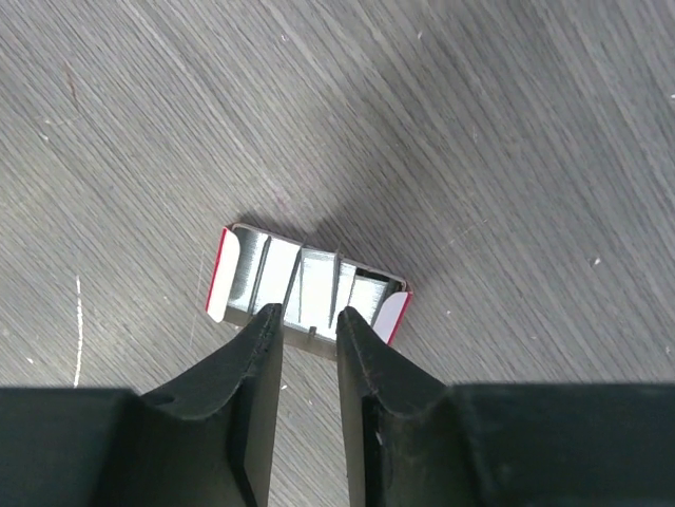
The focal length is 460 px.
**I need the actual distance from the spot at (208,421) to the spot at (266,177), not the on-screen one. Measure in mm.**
123 mm

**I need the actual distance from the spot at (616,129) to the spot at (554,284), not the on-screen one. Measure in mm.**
54 mm

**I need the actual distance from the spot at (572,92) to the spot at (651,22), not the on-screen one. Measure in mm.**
25 mm

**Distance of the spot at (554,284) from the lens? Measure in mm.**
165 mm

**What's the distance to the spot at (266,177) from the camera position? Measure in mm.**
164 mm

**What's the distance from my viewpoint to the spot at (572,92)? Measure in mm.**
142 mm

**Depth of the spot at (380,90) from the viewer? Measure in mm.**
148 mm

